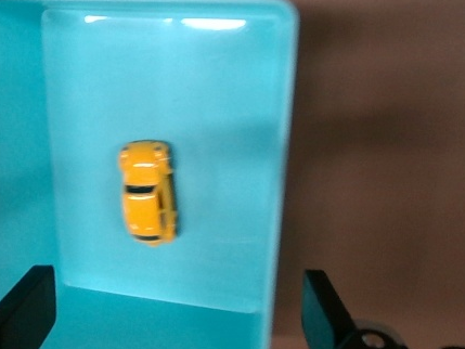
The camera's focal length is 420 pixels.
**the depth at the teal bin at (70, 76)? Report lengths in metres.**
Approximately 0.403 m

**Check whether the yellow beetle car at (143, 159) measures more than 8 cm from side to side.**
No

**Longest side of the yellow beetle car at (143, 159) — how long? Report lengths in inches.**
Approximately 3.9 in

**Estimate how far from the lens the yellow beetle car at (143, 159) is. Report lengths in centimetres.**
Approximately 38.3 cm

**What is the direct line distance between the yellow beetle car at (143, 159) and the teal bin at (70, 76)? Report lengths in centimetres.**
Approximately 11.0 cm

